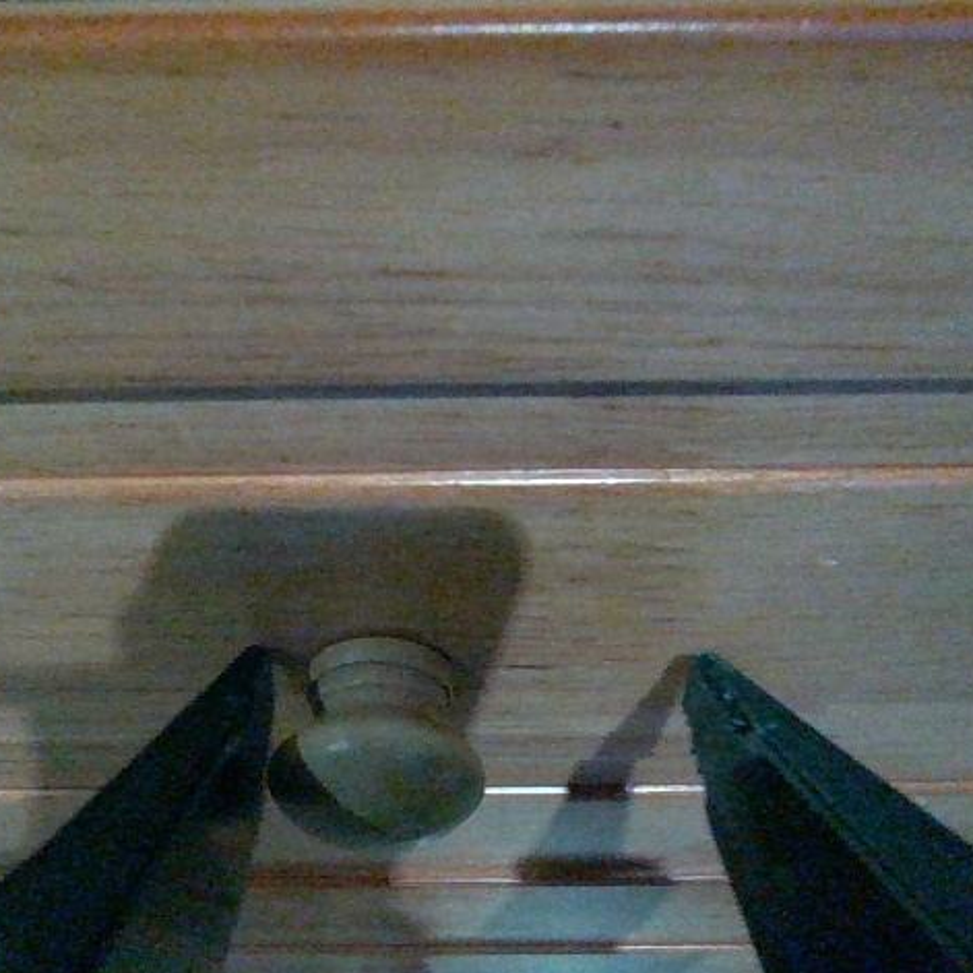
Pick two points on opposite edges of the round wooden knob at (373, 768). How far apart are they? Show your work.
True size ≈ 2.4 cm
Edge pixels: (344, 640), (392, 847)
Apparent size = √((392 - 344)² + (847 - 640)²) = 212 px
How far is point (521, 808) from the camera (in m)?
0.13
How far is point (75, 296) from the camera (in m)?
0.07
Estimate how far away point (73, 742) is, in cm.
11.5
